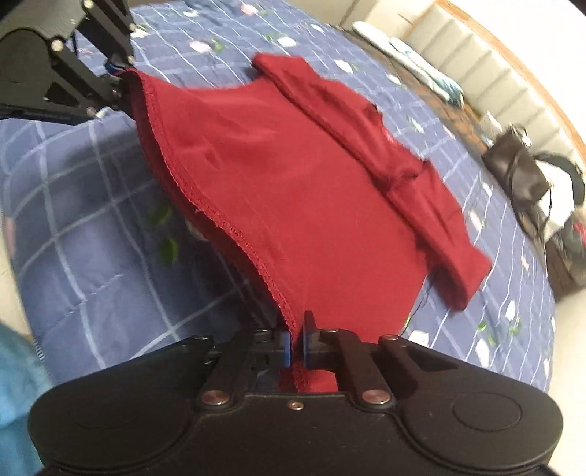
Could you estimate how far the dark red long-sleeved shirt at x=293, y=190 is from the camera?
Options: 148mm | 304mm | 212mm | 103mm
304mm

Give the 3D distance separating the dark handbag at x=520, y=172 and the dark red long-sleeved shirt at x=293, y=190.
Options: 1040mm | 3738mm | 7088mm | 1972mm
1040mm

What's the camera's distance to the dark handbag at x=520, y=172?
Options: 453mm | 1357mm | 784mm | 262mm
784mm

Depth estimate for pixel x=162, y=365, please.
Options: 67mm | 32mm
67mm

Need depth of pixel x=428, y=325 from the camera.
Options: 319mm | 221mm
319mm

Find how much deeper pixel x=277, y=221 is than pixel x=240, y=357 in this image.
Options: 198mm | 137mm
198mm

In this picture, how far from the camera is pixel x=162, y=256?
Options: 367mm | 224mm
224mm

Using depth, how far is pixel x=428, y=325 from pixel x=250, y=364?
Options: 152mm | 308mm
308mm

